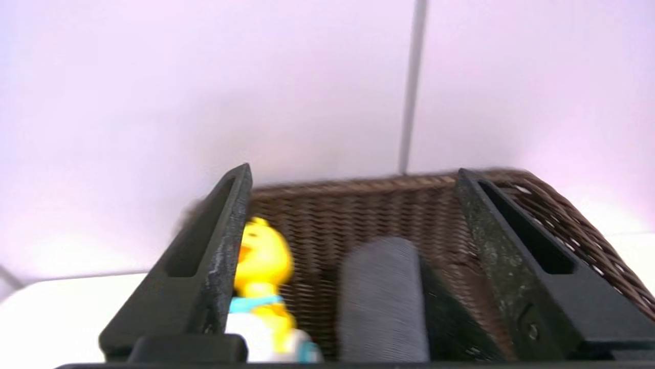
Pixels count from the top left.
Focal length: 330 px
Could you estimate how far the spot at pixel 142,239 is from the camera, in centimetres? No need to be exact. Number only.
32
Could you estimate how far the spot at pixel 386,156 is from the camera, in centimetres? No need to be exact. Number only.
27
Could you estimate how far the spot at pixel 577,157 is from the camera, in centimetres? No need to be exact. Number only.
28
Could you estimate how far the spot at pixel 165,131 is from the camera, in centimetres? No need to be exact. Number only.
25
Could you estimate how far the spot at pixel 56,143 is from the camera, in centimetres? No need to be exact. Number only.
25
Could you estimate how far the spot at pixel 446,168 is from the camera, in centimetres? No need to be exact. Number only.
28
